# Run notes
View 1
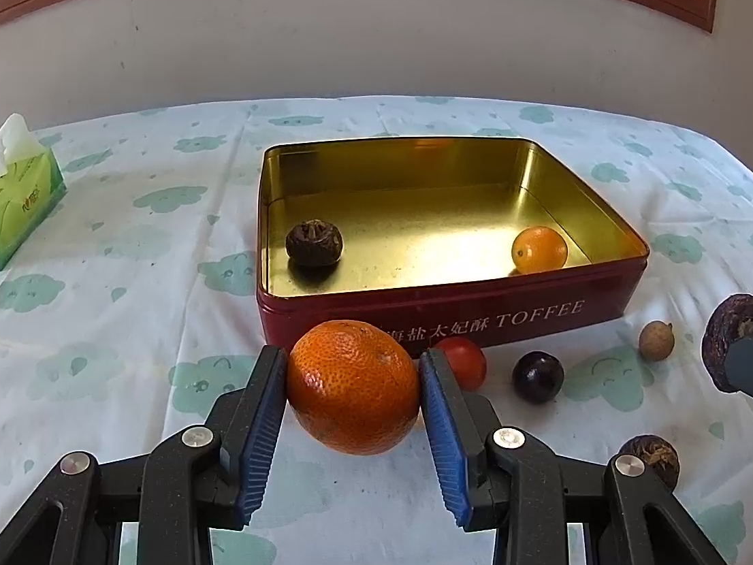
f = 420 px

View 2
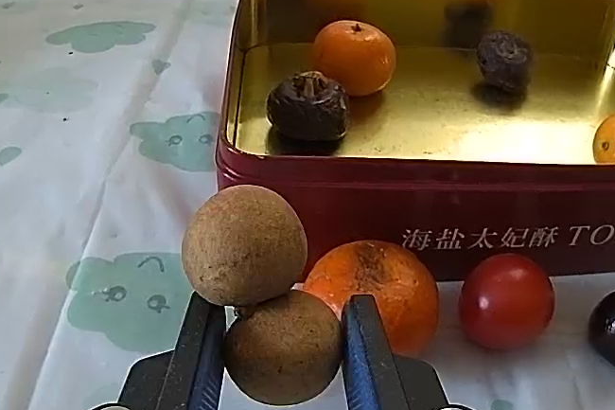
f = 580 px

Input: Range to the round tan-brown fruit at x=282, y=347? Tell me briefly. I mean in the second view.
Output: The camera sees the round tan-brown fruit at x=282, y=347 at a depth of 109 millimeters.
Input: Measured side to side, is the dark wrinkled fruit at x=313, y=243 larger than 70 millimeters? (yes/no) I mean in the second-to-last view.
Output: No
